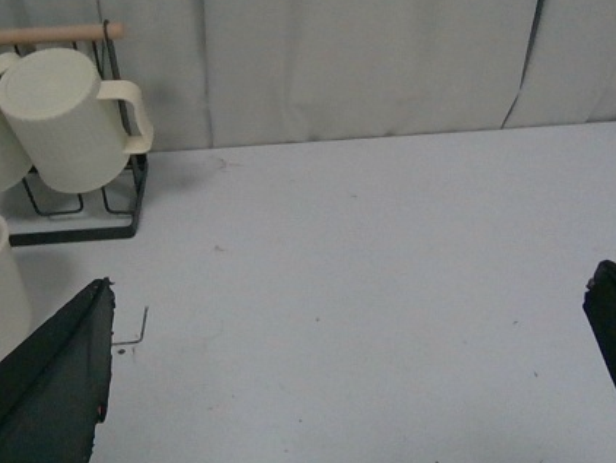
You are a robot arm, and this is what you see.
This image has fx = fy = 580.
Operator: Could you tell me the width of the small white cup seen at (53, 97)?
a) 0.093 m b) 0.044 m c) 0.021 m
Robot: a
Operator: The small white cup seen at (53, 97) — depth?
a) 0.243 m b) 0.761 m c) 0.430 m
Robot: c
